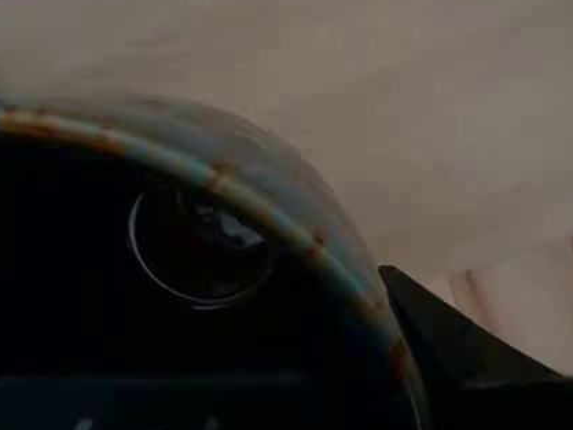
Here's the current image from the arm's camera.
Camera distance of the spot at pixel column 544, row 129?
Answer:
Close to 0.168 m.
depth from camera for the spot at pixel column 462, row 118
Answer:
Around 0.175 m.
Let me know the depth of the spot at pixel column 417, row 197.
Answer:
The depth is 0.181 m.
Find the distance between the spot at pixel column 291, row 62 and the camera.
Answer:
Looks like 0.189 m.
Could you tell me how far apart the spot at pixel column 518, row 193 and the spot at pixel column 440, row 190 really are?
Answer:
Approximately 0.031 m.
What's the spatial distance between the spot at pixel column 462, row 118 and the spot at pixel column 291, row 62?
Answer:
Roughly 0.075 m.
